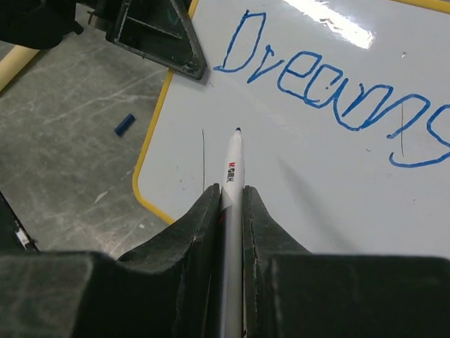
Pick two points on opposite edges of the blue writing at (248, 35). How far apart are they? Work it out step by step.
Real size ≈ 4.9 cm
Edges: (228, 72), (261, 13)
Size in the image = √((261 - 228)² + (72 - 13)²) = 68 px
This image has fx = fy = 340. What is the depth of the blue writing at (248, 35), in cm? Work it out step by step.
Depth = focal length × real size / size in the image = 340 × 4.9 / 68 = 24.5 cm
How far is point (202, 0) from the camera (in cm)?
26.3
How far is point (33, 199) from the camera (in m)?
0.54
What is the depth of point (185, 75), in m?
0.27
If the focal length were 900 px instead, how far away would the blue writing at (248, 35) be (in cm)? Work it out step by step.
Depth = focal length × real size / size in the image = 900 × 4.9 / 68 = 64.9 cm
